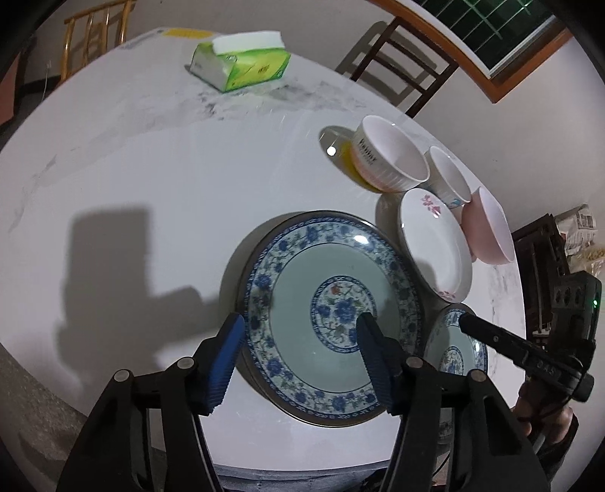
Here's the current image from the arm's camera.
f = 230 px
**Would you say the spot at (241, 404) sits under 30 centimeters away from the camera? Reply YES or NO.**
YES

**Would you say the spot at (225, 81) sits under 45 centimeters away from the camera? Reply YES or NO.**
YES

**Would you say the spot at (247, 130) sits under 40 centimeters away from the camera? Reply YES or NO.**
YES

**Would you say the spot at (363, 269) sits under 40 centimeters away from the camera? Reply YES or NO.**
YES

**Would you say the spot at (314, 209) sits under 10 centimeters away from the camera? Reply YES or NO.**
NO

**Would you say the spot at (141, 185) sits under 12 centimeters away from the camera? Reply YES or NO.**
NO

